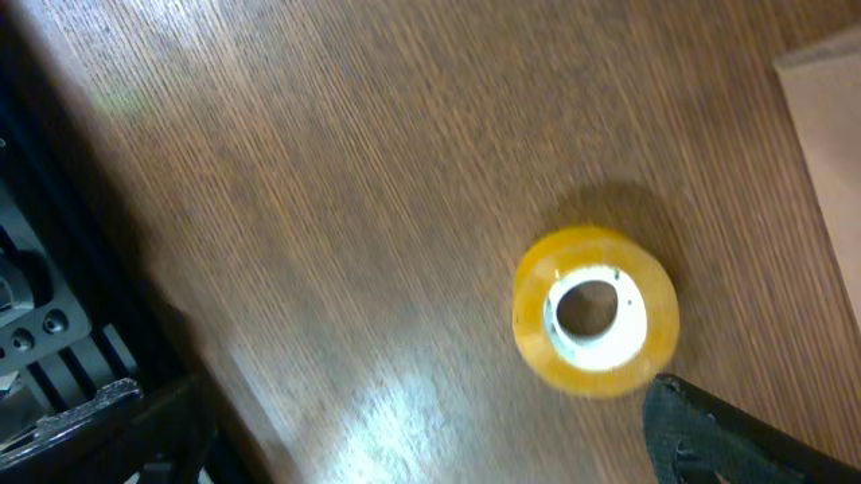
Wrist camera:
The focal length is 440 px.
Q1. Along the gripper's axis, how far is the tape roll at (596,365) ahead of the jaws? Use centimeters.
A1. Approximately 4.6 cm.

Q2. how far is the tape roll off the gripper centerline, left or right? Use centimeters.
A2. Right by 5.7 cm.

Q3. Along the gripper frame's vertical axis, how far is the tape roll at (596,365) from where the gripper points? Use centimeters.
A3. Down by 3.1 cm.

